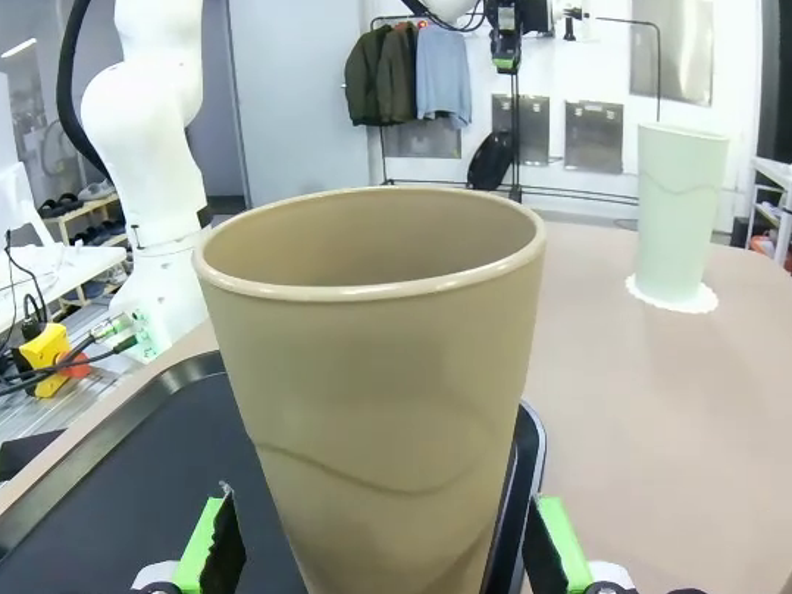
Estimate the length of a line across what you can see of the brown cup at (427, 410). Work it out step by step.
Real size ≈ 6.6 cm
Opposite edges: (260, 460), (524, 382)
Size in pixels = √((524 − 260)² + (460 − 382)²) = 275 px
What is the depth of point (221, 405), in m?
0.341
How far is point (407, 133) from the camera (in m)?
3.774
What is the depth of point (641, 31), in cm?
277.3
